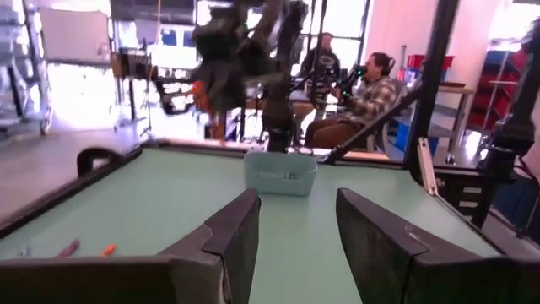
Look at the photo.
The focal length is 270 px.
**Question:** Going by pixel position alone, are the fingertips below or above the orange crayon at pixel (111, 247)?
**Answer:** Above

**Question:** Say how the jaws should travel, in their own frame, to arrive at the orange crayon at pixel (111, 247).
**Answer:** Left 218 mm; down 176 mm; forward 190 mm

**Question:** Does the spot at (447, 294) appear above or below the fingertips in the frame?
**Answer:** Below

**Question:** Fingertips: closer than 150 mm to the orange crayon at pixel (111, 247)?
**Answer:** No

